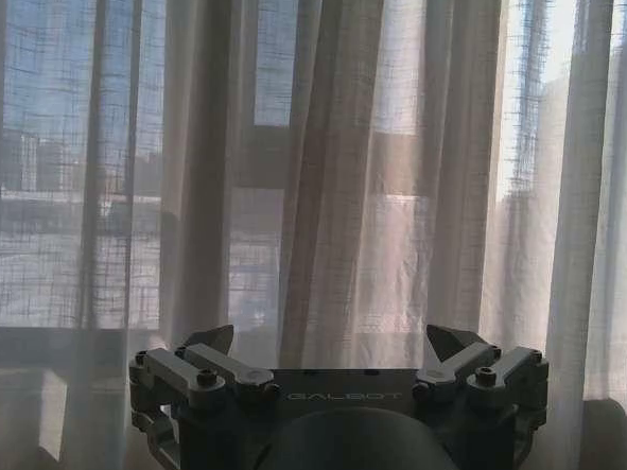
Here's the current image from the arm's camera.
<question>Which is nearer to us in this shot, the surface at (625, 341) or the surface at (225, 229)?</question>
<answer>The surface at (225, 229), by the look of it.</answer>
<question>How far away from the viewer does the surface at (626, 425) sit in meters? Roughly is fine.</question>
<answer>It's about 0.79 meters away.</answer>
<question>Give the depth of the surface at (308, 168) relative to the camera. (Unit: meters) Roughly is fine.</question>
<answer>0.68 meters.</answer>
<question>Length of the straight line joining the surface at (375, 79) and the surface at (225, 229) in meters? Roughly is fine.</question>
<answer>About 0.34 meters.</answer>
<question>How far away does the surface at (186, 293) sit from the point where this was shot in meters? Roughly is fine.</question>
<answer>0.67 meters, roughly.</answer>
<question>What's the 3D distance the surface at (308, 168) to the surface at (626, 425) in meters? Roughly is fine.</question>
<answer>Approximately 0.77 meters.</answer>
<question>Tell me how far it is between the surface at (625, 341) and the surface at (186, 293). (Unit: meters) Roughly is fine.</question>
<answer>It's about 0.81 meters.</answer>
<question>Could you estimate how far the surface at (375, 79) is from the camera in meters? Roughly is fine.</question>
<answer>Estimated at 0.67 meters.</answer>
